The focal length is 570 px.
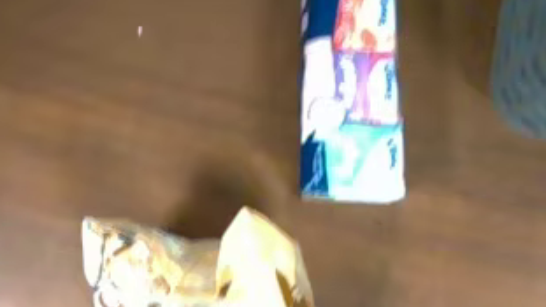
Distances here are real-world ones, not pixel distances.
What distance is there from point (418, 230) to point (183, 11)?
0.871ft

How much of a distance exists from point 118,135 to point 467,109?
285 millimetres

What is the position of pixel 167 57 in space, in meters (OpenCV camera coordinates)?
(-0.089, -0.081, 0.479)

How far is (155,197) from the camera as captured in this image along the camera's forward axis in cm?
45.8

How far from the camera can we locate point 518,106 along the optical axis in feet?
1.321

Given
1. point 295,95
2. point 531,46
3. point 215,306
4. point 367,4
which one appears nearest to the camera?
point 531,46

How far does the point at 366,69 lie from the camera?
1.362 ft

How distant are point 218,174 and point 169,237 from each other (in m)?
0.076

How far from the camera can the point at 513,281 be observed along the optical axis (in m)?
0.446

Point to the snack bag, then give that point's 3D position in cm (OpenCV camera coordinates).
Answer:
[197,295], at (-5.2, 9.8, 38.7)

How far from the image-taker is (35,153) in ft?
1.523

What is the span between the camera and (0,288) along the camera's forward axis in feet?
1.458

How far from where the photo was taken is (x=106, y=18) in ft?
1.593

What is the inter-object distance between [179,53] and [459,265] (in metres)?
0.283

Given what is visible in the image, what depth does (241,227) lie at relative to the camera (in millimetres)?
372

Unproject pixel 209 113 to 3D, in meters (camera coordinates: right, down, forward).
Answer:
(-0.053, -0.033, 0.470)

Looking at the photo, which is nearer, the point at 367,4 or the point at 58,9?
the point at 367,4

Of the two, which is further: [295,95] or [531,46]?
[295,95]
